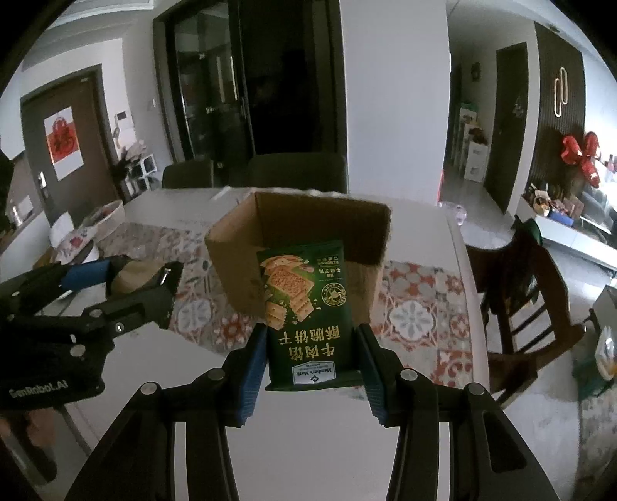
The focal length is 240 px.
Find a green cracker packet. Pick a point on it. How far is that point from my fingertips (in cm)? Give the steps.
Where the fingertips would meet: pixel (314, 331), depth ≈ 12.9 cm
Green cracker packet: pixel (309, 308), depth ≈ 11.8 cm
Ahead = object depth - fingertip depth = 11.8 - 12.9 = -1.1 cm
Right of the fingertips ≈ -0.3 cm
Down from the fingertips ≈ -1.5 cm
Straight-line distance = √(ahead² + right² + down²) = √((-1.1)² + (-0.3)² + (-1.5)²) = 1.9 cm
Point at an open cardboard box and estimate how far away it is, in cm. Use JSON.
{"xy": [328, 220], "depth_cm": 37.8}
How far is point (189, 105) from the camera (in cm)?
147.0
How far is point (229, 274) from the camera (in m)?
0.33
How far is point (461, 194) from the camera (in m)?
2.42
